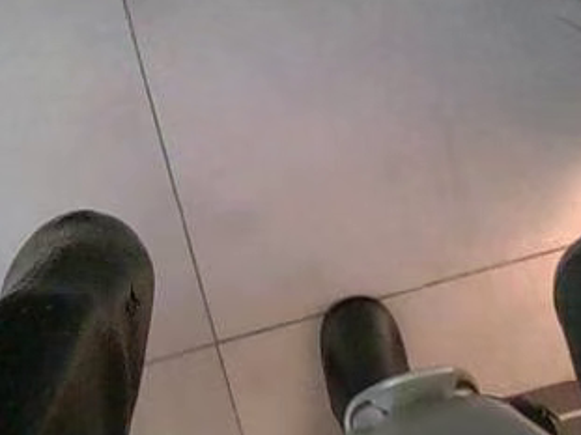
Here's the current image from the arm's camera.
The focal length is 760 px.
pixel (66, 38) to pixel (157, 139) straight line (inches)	4.5
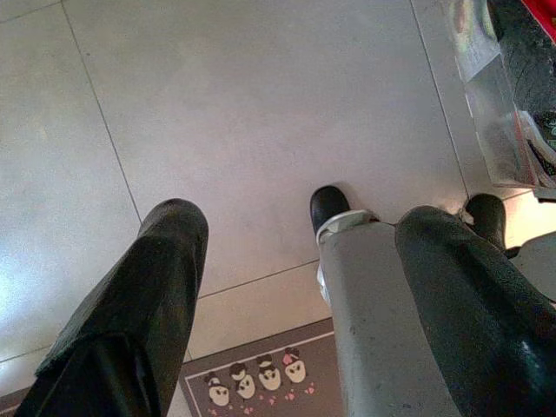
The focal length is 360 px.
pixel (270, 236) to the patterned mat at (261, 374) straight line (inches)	10.5
